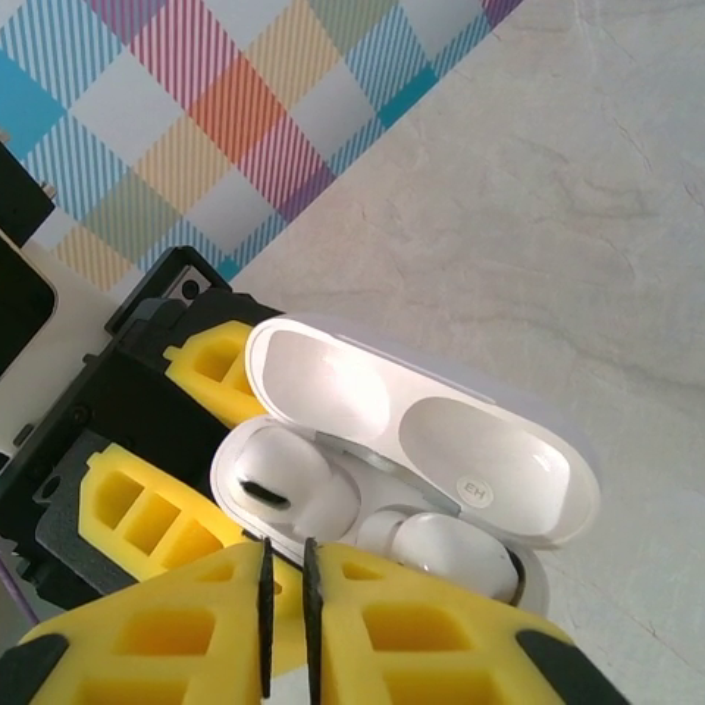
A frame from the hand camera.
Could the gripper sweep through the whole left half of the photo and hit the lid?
No

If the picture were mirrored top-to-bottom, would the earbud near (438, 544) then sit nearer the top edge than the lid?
Yes

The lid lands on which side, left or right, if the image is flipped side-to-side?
Left

